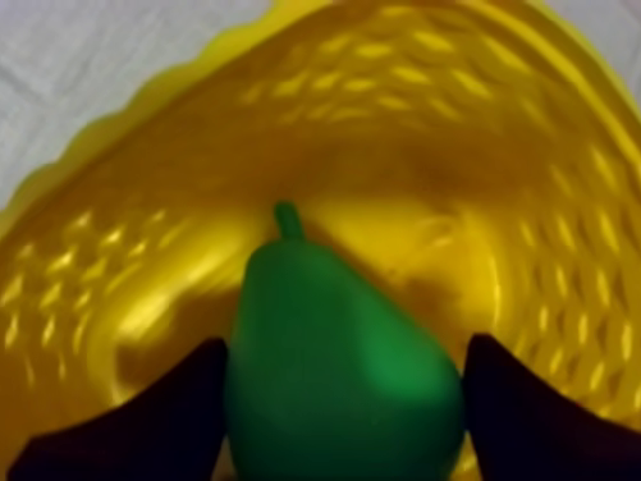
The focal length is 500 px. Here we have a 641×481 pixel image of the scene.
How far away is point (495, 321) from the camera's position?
0.211 m

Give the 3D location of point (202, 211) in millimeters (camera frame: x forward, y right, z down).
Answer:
(179, -43, -10)

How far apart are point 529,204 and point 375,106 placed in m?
0.069

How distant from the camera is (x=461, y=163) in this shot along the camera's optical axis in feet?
0.624

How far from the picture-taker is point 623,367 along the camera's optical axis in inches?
6.01

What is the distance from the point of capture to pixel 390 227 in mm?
204

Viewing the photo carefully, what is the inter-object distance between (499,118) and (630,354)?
0.321 ft

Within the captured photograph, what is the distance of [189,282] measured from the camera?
0.627 feet

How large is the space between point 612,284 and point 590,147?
0.177 feet

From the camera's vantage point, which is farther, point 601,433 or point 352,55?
point 352,55

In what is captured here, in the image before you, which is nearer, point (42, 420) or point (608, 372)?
point (42, 420)

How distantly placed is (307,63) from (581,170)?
0.092m

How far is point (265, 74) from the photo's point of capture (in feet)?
0.408

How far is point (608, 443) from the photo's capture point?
0.064 meters

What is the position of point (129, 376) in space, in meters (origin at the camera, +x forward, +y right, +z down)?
(0.187, -0.078, 0.055)

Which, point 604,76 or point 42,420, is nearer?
point 604,76

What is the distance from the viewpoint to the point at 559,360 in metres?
0.182
